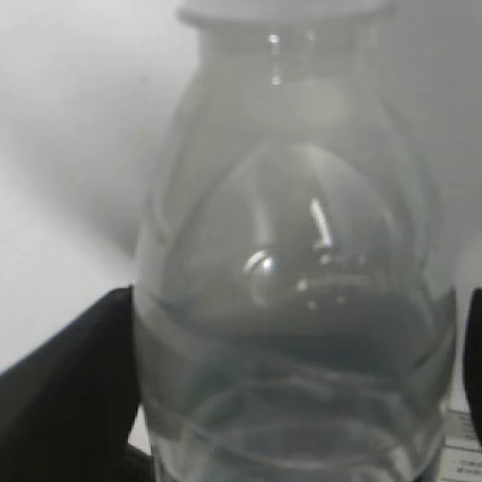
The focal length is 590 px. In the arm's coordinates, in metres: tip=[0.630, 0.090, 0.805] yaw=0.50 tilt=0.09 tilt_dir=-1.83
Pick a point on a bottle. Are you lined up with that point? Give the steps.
Bottle: at (291, 268)
Where the gripper would land: (304, 300)
Offset right in the image ≈ -0.003 m
Offset up in the image ≈ 0.005 m
Image right, in the arm's axes = (cos(yaw), sin(yaw)) = (cos(0.50), sin(0.50)) = (0.878, 0.479)
Image up, in the arm's axes = (-sin(yaw), cos(yaw)) = (-0.479, 0.878)
Move = offset right × image right + offset up × image up = -0.003 × (0.878, 0.479) + 0.005 × (-0.479, 0.878) = (-0.005, 0.003) m
New position = tip + move = (0.630, 0.090) + (-0.005, 0.003) = (0.625, 0.093) m
Length of the move = √((-0.005)² + 0.003²) = 0.006 m
Lined up (within 0.02 m)? 0.006 < 0.02, so yes
